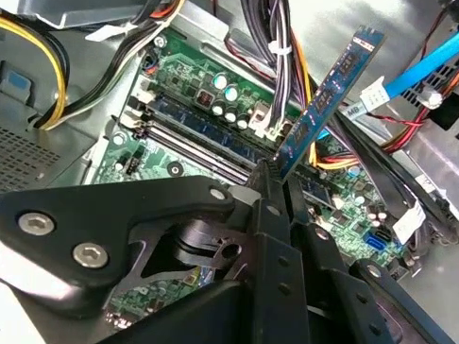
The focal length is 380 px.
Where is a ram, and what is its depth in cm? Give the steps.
Position in the image: (331, 87)
Edges: (279, 170), (374, 29)
Size in pixels = √((374 - 279)² + (170 - 29)²) = 170 px
Real size ≈ 6.5 cm
Depth = focal length × real size / size in pixels = 380 × 6.5 / 170 = 14.5 cm
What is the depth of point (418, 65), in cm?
19.0
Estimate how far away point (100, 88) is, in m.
0.237
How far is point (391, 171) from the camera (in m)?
0.195
